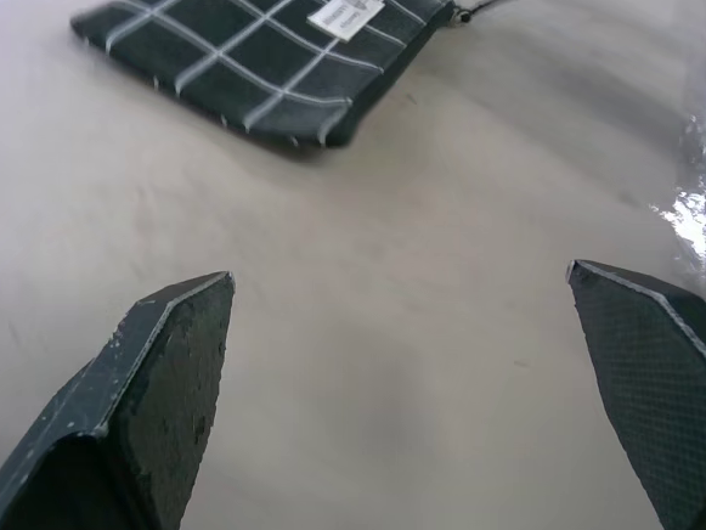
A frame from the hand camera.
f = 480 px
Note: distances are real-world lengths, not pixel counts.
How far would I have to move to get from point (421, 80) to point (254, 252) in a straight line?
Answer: 6.0 inches
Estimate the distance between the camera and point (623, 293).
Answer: 3.1 inches
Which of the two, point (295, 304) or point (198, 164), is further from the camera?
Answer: Point (198, 164)
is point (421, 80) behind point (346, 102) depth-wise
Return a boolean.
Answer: True
